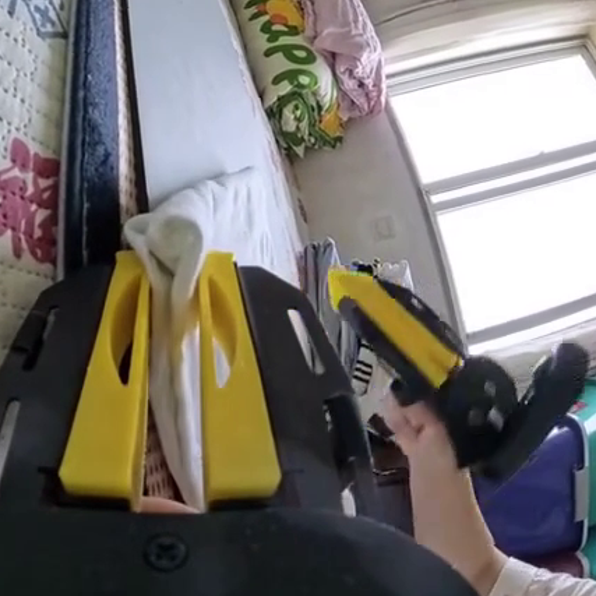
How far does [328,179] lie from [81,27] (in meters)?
2.59

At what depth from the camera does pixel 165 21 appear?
1.421ft

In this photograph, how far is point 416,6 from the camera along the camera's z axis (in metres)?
2.57

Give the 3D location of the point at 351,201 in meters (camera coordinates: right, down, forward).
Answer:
(0.380, -0.644, 2.687)

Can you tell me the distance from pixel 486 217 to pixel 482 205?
87 millimetres

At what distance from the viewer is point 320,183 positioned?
2731 millimetres

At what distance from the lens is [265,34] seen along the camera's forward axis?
6.172ft

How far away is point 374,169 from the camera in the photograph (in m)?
2.65

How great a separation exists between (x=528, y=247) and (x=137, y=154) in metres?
3.04

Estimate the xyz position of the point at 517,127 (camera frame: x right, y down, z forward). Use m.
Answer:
(1.823, -1.241, 2.792)

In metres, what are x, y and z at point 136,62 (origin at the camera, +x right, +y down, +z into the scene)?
(-0.146, -0.229, 0.313)

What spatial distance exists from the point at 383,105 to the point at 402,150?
1.083 feet

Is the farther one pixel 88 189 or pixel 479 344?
pixel 479 344

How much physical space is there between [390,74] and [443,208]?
1160 mm

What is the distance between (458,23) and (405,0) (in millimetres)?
479

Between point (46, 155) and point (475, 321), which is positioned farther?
point (475, 321)

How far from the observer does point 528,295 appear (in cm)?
266.6

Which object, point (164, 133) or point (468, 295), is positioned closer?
point (164, 133)

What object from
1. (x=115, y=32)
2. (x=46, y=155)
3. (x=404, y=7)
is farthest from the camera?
(x=404, y=7)

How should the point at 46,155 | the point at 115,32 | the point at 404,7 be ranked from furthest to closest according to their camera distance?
the point at 404,7
the point at 115,32
the point at 46,155

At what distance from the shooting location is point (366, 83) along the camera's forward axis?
7.204ft

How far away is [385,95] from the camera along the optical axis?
2468 mm

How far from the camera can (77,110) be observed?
21.6cm
